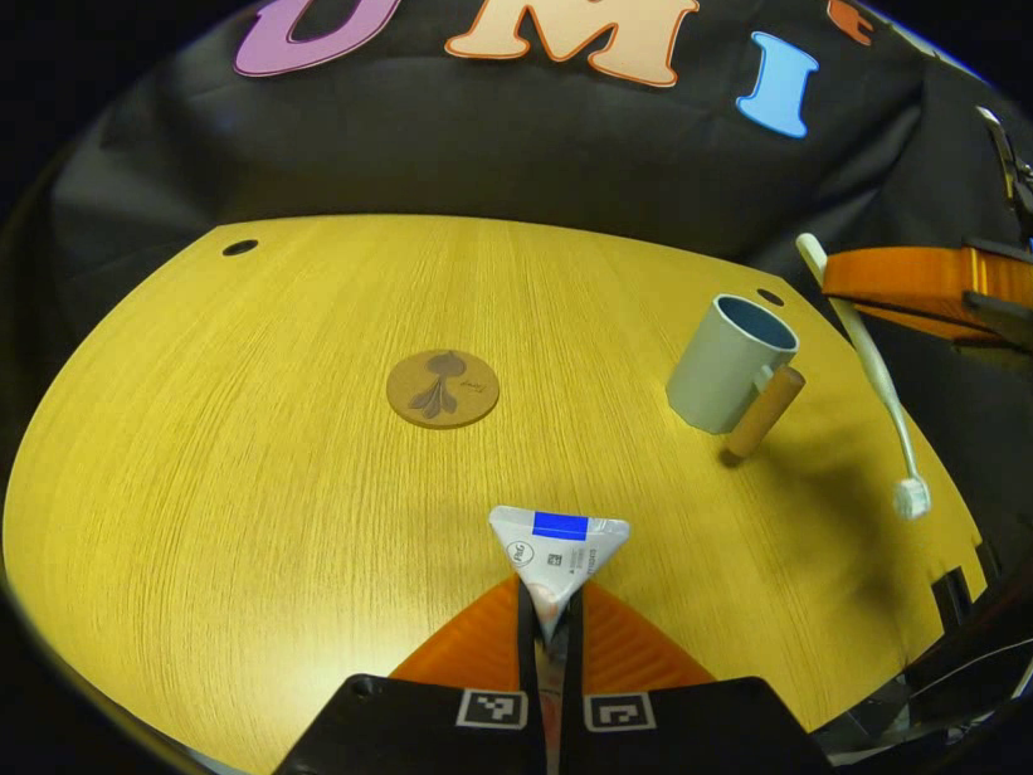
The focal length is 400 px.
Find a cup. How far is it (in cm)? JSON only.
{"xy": [740, 351], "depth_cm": 24.0}
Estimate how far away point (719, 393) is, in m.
0.271
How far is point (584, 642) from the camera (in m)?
0.098
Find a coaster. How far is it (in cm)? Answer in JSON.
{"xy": [443, 379], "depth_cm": 27.1}
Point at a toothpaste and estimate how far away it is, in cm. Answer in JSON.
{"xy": [561, 546], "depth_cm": 13.2}
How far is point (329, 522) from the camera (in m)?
0.184
